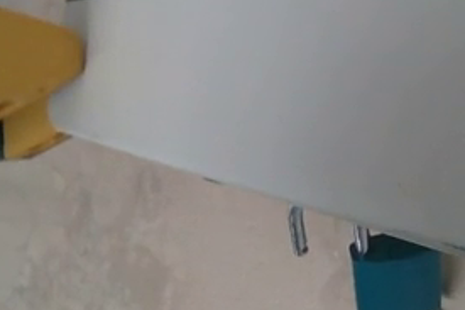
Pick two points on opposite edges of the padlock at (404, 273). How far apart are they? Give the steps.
Real size ≈ 2.5 cm
Opposite edges: (353, 276), (439, 271)
Size in the image = √((439 − 353)² + (276 − 271)²) = 86 px
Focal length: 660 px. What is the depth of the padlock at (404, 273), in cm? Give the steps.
Depth = focal length × real size ÷ size in the image = 660 × 2.5 ÷ 86 = 19.2 cm
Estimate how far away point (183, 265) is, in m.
0.313
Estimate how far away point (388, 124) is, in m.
0.107
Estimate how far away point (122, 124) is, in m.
0.185
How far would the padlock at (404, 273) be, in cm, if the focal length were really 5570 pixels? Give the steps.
Depth = focal length × real size ÷ size in the image = 5570 × 2.5 ÷ 86 = 161.9 cm
